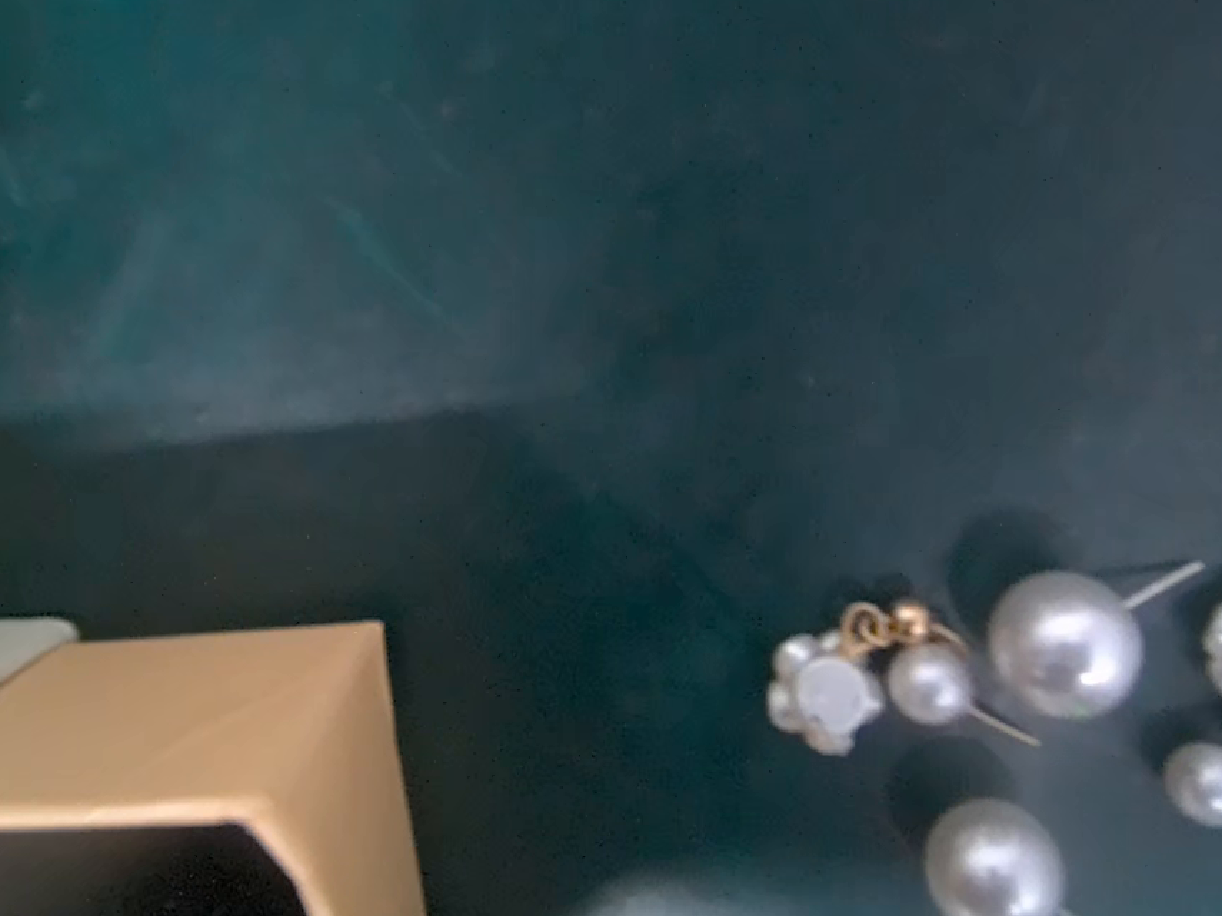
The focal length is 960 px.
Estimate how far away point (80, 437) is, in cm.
10.7
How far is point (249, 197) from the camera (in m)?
0.100
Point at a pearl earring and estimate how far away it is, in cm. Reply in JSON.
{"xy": [1064, 633], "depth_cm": 9.5}
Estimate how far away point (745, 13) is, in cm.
9.3
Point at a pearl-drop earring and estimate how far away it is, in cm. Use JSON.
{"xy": [996, 870], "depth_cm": 10.0}
